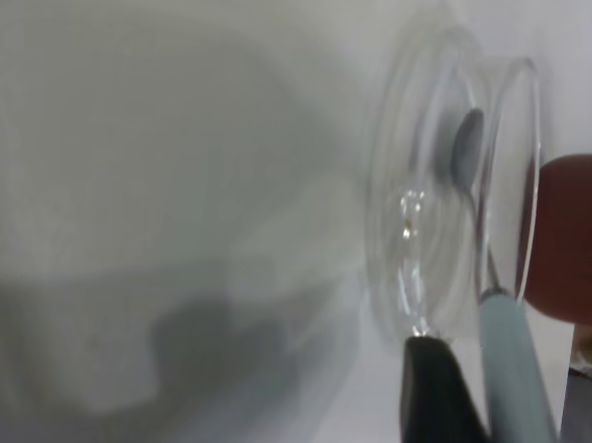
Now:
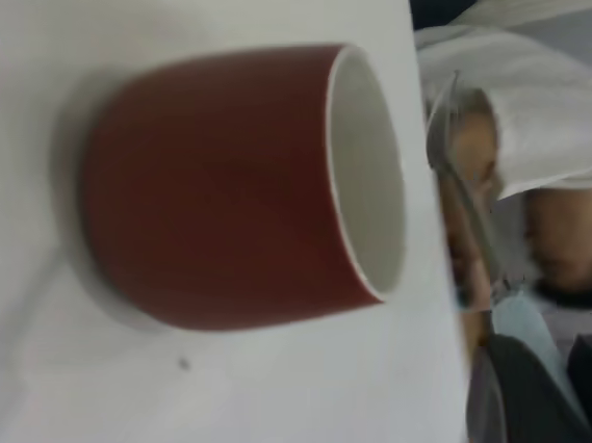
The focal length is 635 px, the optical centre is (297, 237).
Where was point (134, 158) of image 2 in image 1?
[583, 191]
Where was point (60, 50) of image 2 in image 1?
[536, 123]
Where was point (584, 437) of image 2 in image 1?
on the gripper
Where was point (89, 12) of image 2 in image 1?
[543, 109]
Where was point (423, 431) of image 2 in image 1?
out of view
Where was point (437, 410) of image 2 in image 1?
out of view
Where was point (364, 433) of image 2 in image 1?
out of view
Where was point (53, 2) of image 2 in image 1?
[541, 96]
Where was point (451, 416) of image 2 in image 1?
out of view
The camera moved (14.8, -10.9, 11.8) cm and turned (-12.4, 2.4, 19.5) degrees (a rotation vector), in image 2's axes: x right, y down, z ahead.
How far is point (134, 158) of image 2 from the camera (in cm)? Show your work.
Same point in image 1: (583, 191)
Lens distortion: small
With the camera's turn undone = (583, 191) rotated by (12.4, -2.4, -19.5) degrees = (511, -41)
Parallax in x = 511 - 134 = 377 px
Pixels from centre = 511 - 297 = 214 px
Depth = (focal length * move right - pixels from centre * move ahead) / parallax = (635 * 14.8 - 214 * 11.8) / 377 = (9398 - 2525.2) / 377 = 6872.8 / 377 = 18.2 cm
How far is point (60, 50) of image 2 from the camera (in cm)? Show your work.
Same point in image 1: (536, 123)
Lens distortion: small
With the camera's turn undone = (536, 123) rotated by (12.4, -2.4, -19.5) degrees = (445, -98)
Parallax in x = 445 - 60 = 385 px
Pixels from centre = 445 - 297 = 148 px
Depth = (focal length * move right - pixels from centre * move ahead) / parallax = (635 * 14.8 - 148 * 11.8) / 385 = (9398 - 1746.4) / 385 = 7651.6 / 385 = 19.9 cm
